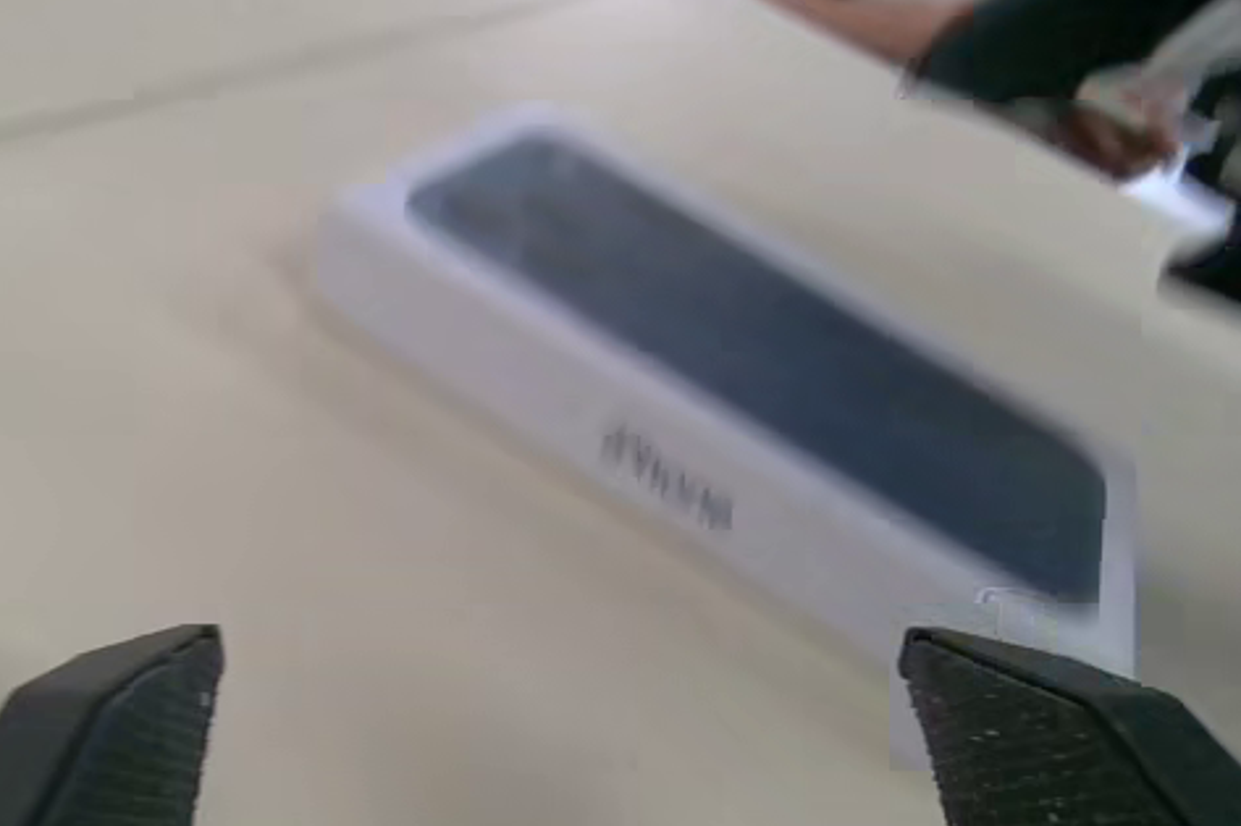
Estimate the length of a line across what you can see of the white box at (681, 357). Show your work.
Physical span ≈ 17.2 cm
Endpoints: (394, 175), (1134, 645)
Span in the image = √((1134 - 394)² + (645 - 175)²) = 877 px
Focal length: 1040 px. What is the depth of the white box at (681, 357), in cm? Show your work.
Distance = focal length · physical span / span in the image = 1040 · 17.2 / 877 = 20.4 cm
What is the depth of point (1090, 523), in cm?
22.1
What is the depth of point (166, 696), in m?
0.086
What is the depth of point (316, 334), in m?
0.202
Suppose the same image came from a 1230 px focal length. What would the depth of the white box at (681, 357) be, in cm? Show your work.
Distance = focal length · physical span / span in the image = 1230 · 17.2 / 877 = 24.1 cm
